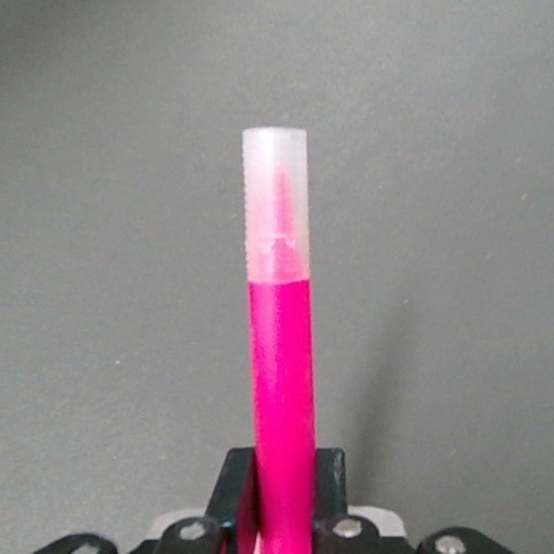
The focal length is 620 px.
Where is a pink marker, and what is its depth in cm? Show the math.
Pixel: (274, 150)
Endpoints: (253, 391), (312, 389)
Size in the image = sqrt((312 - 253)**2 + (391 - 389)**2) = 59 px
True size ~ 1.4 cm
Depth = focal length * true size / size in the image = 620 * 1.4 / 59 = 14.7 cm
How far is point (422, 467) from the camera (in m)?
0.306
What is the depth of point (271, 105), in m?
0.393
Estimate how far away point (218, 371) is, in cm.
31.4
